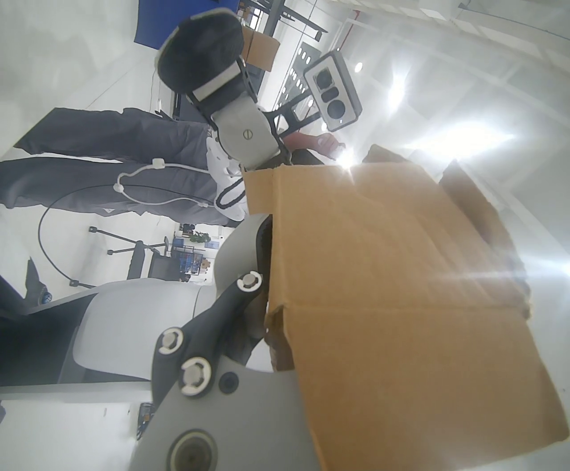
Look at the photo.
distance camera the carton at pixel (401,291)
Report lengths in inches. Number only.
2.6

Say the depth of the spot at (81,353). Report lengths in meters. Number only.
0.336

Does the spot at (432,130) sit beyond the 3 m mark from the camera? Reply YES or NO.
YES.

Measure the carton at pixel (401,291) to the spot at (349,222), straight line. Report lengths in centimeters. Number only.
3.3

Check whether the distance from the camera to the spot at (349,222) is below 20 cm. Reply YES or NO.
YES.

